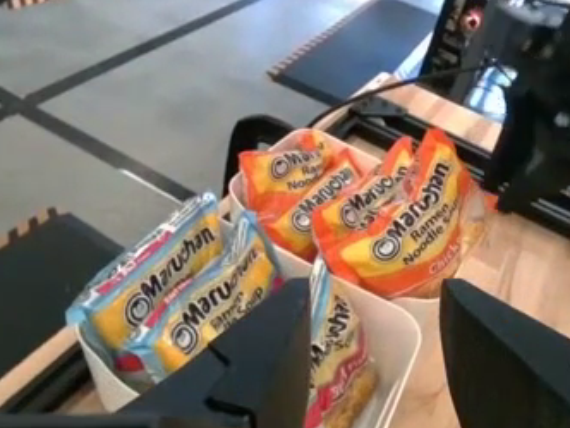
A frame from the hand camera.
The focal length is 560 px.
the orange-edged Maruchan noodle packet at pixel 282,171 distance (gripper tips) (centimetres) ... 37.1
